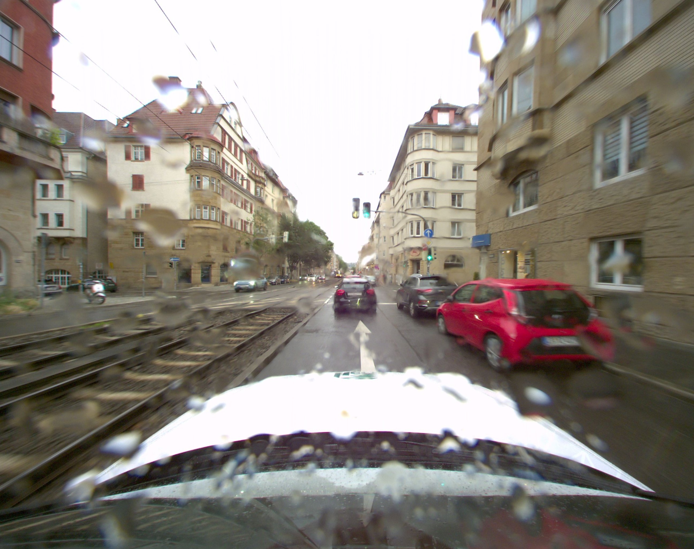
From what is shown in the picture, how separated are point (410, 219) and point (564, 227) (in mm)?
21721

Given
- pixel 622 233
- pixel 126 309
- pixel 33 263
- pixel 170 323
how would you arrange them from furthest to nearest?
1. pixel 33 263
2. pixel 126 309
3. pixel 170 323
4. pixel 622 233

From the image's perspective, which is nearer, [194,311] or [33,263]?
[194,311]

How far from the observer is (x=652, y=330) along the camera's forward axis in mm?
5831

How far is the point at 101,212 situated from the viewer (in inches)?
1249

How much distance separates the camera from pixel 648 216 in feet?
19.4

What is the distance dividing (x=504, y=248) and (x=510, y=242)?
1.47 feet

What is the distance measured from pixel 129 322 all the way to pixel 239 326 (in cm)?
331

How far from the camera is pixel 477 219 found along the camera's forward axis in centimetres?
1412

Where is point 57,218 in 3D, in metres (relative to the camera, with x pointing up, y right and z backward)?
(5.99, -32.92, -29.08)

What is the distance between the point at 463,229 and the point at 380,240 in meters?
27.4

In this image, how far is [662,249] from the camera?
5.64 meters

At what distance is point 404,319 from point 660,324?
5921 millimetres

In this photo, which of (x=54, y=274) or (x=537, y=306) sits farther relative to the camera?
(x=54, y=274)

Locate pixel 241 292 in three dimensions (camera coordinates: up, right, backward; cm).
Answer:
(-166, -974, -2291)

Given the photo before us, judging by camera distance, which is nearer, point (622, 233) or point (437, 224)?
point (622, 233)

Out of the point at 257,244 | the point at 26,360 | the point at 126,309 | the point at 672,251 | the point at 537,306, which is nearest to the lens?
the point at 537,306

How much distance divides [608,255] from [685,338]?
290cm

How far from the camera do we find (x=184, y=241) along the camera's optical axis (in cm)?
2926

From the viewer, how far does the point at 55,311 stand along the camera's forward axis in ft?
33.0

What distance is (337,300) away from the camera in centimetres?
1038

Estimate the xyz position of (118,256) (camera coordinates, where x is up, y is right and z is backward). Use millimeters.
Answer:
(1872, -26388, -29346)

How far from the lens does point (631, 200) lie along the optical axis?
20.6 feet
